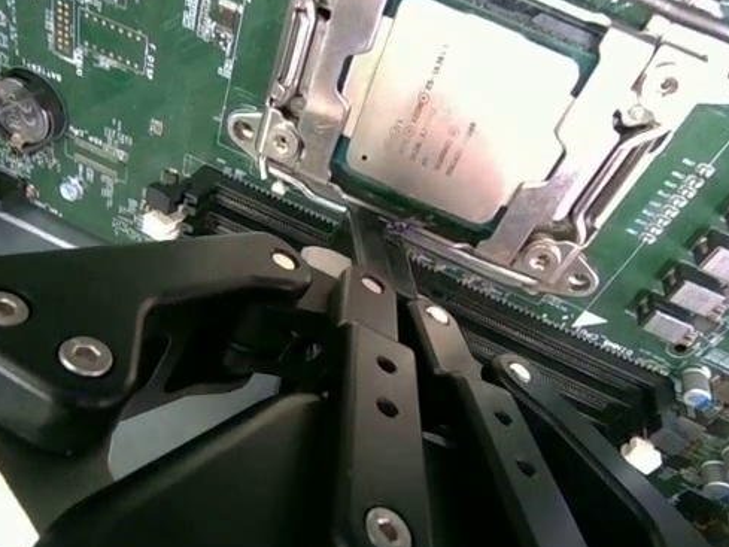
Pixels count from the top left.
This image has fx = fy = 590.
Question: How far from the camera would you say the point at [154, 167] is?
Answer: 16.9 cm

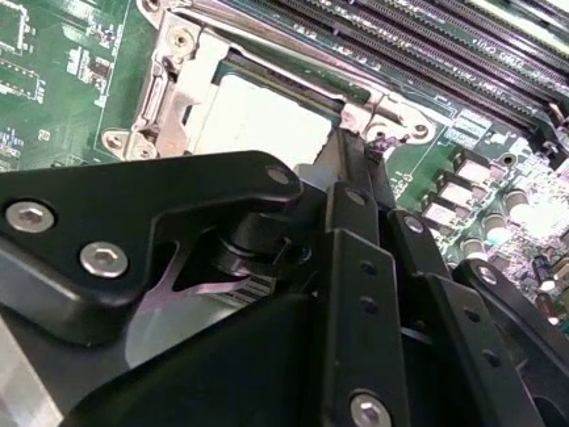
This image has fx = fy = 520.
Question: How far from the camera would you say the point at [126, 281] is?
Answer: 7.2 cm

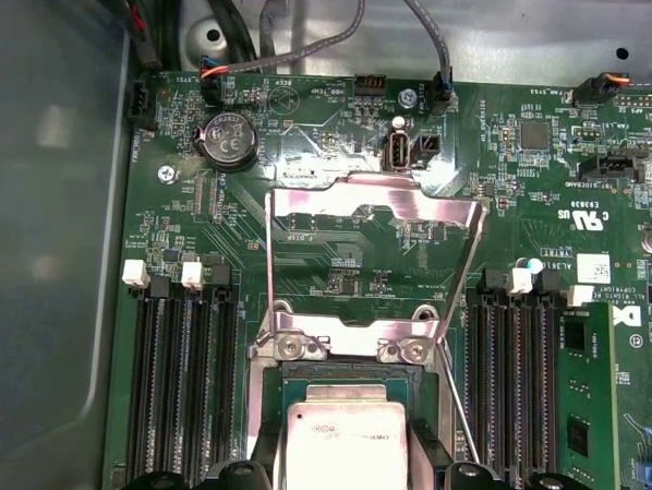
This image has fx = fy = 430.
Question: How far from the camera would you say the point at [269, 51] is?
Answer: 19.5 cm

